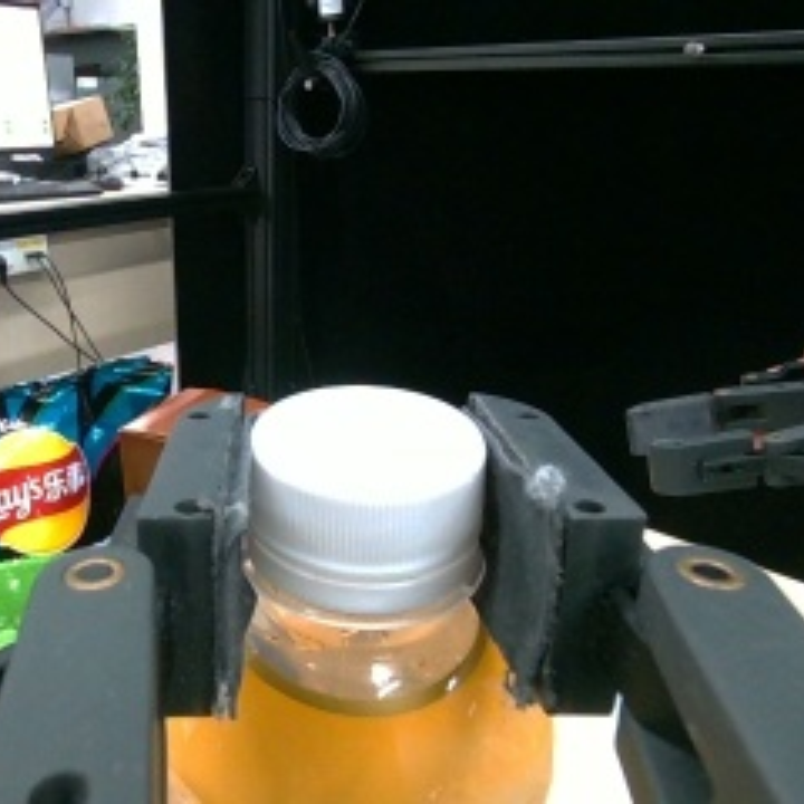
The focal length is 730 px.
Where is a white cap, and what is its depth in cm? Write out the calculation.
Pixel: (370, 453)
Endpoints: (254, 497), (481, 504)
Span in the image = sqrt((481 - 254)^2 + (504 - 497)^2) = 227 px
Actual span: about 2.5 cm
Distance from the camera = focal length * actual span / span in the image = 730 * 2.5 / 227 = 8.0 cm
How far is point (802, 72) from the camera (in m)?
0.940
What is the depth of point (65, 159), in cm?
199.2
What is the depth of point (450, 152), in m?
1.267
